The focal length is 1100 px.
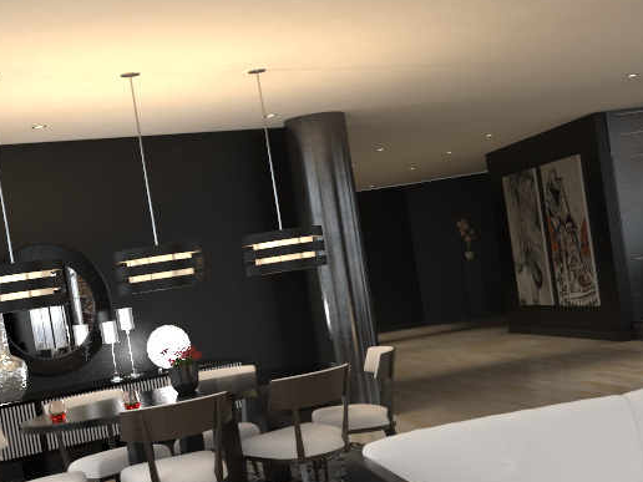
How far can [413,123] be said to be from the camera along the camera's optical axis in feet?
37.8

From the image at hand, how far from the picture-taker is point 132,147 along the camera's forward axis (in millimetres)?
9365

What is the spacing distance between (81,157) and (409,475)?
6104 millimetres

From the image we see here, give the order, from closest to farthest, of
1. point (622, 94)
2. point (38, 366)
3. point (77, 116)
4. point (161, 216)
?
point (77, 116), point (38, 366), point (161, 216), point (622, 94)

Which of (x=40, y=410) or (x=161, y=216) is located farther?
(x=161, y=216)

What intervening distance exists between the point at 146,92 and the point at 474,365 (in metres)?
6.61

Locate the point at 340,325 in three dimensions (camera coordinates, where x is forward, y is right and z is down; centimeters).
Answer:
(959, 17, 74)

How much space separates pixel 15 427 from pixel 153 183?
2.50 metres

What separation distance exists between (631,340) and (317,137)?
541 cm

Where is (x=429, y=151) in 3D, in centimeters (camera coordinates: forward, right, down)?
(1490, 145, -120)

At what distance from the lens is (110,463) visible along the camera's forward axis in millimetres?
6658

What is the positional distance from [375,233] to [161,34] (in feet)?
49.9

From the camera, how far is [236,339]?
9712mm

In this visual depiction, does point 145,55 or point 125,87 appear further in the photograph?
point 125,87

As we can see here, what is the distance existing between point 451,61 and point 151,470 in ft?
12.6

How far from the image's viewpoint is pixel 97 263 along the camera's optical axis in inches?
357

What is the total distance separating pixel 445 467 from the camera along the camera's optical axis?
144 inches

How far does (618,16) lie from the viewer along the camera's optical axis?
7.29 meters

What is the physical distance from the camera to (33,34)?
546 centimetres

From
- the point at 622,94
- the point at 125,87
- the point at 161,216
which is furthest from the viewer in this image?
the point at 622,94

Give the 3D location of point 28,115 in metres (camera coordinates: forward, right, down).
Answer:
(7.65, -2.01, -0.86)

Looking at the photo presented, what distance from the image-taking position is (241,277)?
32.2ft

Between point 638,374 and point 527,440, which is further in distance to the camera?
point 638,374
